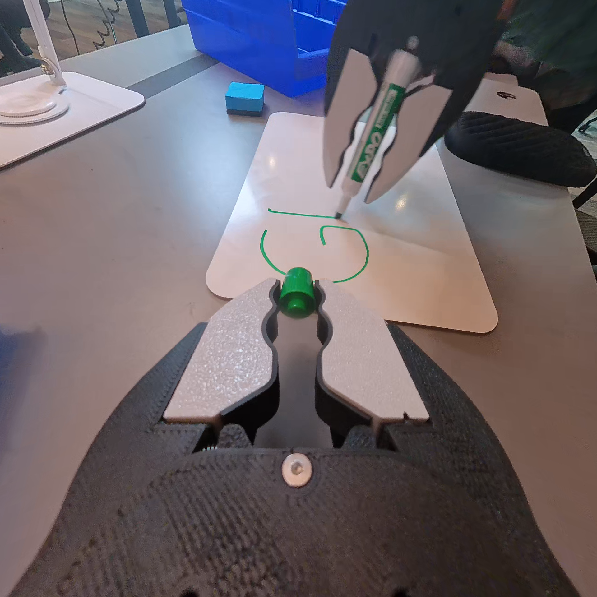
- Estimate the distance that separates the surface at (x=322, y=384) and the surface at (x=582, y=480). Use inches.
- Best guess: 7.3 in.
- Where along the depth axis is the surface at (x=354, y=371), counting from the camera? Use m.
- Looks like 0.076 m.
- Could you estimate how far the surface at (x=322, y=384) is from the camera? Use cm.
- 7.2 cm from the camera.
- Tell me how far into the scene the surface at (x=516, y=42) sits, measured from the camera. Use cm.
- Roughly 21.3 cm from the viewpoint.
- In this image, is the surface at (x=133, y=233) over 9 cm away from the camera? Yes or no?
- yes
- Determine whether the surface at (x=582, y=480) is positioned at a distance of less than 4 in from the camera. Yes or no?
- no
